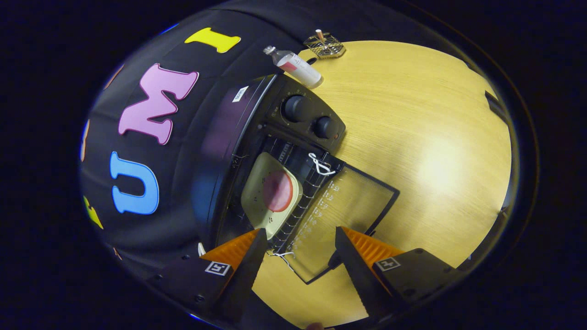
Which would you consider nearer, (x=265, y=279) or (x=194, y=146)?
(x=265, y=279)

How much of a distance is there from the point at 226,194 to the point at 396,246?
0.897ft

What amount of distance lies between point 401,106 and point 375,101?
0.183ft

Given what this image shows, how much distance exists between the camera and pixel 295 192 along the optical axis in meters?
0.22

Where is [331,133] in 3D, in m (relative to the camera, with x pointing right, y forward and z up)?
(0.050, 0.210, 0.063)

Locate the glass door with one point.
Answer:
(344,215)

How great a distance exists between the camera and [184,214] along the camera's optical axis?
61.5 centimetres

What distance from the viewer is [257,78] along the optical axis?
0.15m

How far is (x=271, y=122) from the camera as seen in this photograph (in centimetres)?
15.8

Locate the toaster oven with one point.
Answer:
[275, 137]

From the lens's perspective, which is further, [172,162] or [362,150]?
[172,162]

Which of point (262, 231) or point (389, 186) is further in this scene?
point (389, 186)

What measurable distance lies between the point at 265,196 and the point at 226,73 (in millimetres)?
648

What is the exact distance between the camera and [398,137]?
21.1 centimetres

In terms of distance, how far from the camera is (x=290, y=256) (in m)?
0.30

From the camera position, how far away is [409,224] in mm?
177

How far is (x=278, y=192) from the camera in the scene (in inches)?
9.69

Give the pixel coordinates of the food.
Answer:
(278,191)

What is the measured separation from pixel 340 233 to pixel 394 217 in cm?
13.4

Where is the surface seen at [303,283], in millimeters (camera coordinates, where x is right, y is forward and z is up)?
(13, 264, -313)
